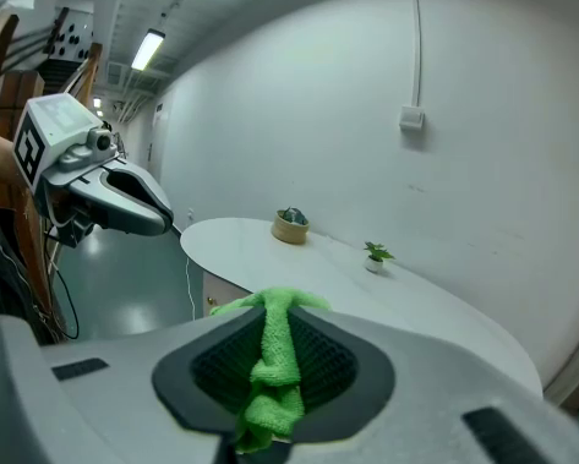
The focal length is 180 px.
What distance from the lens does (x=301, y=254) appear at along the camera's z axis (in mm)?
654

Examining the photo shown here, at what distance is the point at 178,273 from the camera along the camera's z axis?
1.499 metres

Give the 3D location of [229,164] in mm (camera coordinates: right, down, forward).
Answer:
(-461, -517, 1314)

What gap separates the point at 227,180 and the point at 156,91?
3667mm

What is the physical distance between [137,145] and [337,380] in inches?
208.86

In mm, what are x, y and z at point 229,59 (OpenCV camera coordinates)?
(-528, -1565, 1212)

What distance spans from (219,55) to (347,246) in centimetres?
211.2

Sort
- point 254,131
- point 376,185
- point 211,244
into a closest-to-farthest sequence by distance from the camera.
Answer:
point 211,244
point 376,185
point 254,131

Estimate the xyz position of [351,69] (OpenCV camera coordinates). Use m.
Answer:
(0.318, -0.779, 0.681)

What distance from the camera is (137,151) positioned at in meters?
3.345

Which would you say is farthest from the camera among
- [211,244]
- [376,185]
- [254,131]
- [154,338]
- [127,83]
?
[127,83]

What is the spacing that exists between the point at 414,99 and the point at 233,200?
1247mm

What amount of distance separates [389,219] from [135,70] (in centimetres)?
413.7

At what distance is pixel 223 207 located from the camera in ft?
4.655

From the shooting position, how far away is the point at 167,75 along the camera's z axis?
83.82 inches

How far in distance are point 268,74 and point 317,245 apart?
3.810ft

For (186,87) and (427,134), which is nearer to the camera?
(427,134)

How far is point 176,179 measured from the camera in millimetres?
2011

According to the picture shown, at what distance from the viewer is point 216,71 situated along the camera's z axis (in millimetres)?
1346

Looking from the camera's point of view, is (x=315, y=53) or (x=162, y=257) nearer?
(x=315, y=53)

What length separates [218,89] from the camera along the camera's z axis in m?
1.336

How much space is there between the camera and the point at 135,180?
0.165 metres

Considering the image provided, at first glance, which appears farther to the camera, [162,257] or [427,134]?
[162,257]
